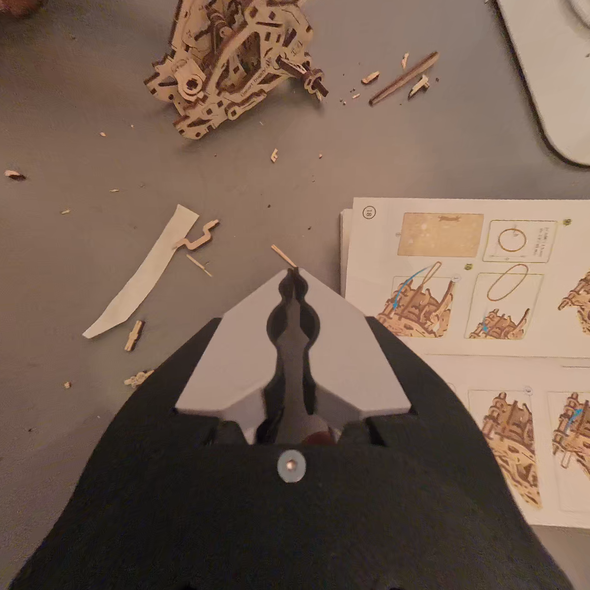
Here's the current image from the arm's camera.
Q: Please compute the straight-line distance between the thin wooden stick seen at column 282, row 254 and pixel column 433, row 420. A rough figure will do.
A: 5 inches.
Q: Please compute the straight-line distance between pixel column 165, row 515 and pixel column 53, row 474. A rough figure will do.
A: 7 inches.
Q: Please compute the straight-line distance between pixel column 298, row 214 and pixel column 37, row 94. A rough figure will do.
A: 8 inches.
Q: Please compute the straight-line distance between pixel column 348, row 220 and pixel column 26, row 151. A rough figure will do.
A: 8 inches.
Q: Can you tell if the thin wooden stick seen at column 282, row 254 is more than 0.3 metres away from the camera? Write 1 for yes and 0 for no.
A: 0
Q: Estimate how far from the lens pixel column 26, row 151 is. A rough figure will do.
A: 6 inches.
